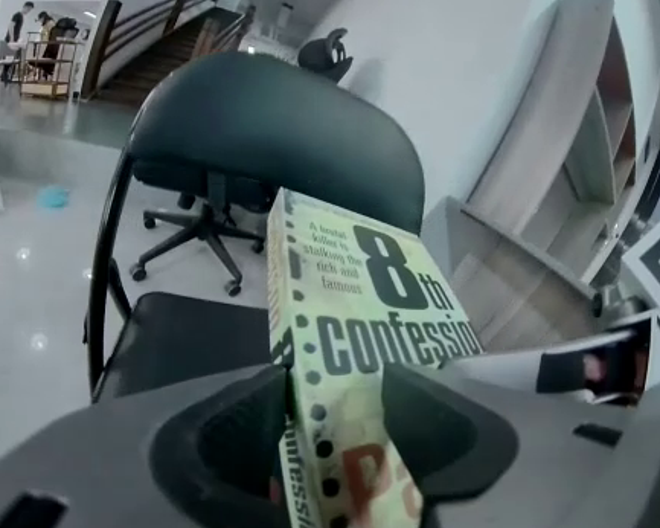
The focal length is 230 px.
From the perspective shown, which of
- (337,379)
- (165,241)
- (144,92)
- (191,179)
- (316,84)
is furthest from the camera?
(144,92)

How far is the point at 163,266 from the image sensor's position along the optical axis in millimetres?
782

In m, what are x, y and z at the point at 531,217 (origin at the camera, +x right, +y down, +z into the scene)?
(0.323, -0.073, 0.294)

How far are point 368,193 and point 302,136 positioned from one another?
11.6 centimetres

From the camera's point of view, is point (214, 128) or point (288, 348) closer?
point (288, 348)

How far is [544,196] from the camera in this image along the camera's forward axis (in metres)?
0.279

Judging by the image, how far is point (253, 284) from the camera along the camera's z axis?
0.934 meters

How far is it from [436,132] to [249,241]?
93.3 cm

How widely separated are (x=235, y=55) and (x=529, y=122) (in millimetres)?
473

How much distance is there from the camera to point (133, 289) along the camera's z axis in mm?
663

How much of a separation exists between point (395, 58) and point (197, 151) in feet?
2.495

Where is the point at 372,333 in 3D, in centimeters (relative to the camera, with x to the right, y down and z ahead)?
(2.3, 3.8, 12.3)

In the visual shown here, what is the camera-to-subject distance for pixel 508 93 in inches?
11.58

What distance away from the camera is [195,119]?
0.211m

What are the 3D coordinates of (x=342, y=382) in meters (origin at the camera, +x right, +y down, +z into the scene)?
(0.006, 0.056, 0.102)

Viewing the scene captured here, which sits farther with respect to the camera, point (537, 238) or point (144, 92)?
point (144, 92)

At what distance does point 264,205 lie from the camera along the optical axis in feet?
2.439

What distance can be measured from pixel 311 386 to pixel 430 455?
0.172ft

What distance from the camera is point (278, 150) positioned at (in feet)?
0.843

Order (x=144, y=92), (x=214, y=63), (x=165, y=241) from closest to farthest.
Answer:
(x=214, y=63), (x=165, y=241), (x=144, y=92)

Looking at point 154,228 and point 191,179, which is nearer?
point 191,179

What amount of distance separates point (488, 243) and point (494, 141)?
19.5 cm

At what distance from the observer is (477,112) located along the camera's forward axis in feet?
1.112
